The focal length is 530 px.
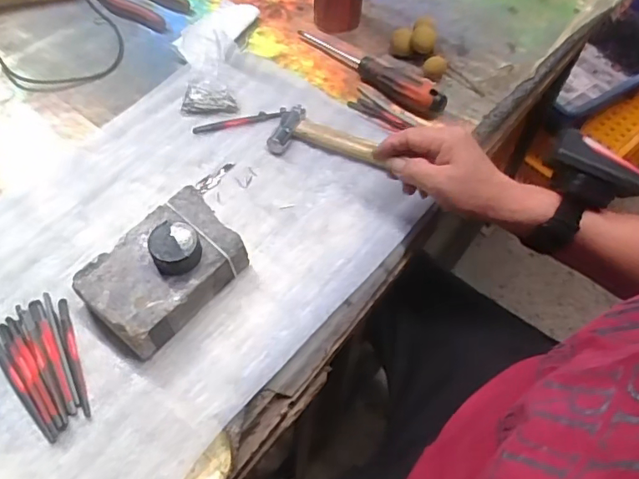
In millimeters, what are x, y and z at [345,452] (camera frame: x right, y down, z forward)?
(44, 361, 904)

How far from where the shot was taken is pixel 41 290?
441 millimetres

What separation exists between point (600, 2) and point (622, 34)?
445 mm

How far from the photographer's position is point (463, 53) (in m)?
0.630

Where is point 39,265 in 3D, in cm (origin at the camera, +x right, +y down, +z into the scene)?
(-23.9, 2.2, 45.3)

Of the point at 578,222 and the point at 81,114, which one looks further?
the point at 81,114

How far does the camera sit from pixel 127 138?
542mm

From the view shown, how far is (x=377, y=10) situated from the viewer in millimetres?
681

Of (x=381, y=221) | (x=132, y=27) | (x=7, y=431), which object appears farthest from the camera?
(x=132, y=27)

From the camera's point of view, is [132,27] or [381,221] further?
[132,27]

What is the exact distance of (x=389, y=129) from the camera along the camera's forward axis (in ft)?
1.825

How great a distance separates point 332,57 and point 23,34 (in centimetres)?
38.2

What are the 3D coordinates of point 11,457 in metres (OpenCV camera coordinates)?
(-0.217, 0.154, 0.376)

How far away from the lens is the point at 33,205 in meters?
0.491

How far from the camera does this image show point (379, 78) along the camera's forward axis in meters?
0.576

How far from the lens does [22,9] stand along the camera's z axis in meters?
0.663

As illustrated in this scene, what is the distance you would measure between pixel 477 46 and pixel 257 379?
481mm

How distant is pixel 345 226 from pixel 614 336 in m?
0.253

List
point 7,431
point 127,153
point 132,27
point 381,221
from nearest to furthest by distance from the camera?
point 7,431 → point 381,221 → point 127,153 → point 132,27

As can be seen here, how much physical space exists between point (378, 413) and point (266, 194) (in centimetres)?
55.4

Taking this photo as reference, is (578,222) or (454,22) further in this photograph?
(454,22)

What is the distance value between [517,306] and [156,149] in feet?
2.653

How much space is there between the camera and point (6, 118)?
54.8 centimetres
